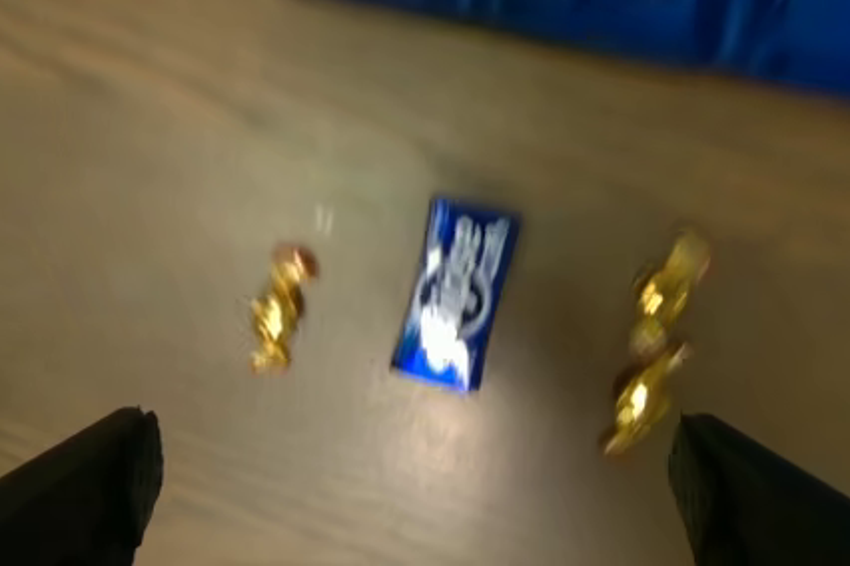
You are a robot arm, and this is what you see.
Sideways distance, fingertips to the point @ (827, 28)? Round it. Right by 17 centimetres.
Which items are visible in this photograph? Gold-wrapped candies, a blue packet, a blue object at the edge, and gripper fingers
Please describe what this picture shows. A blurry view from above shows three gold-wrapped candies and a shiny blue rectangular packet on a wooden surface, with dark gripper fingers at the lower corners and part of a blue object along the top edge.
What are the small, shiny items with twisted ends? Wrapped candies
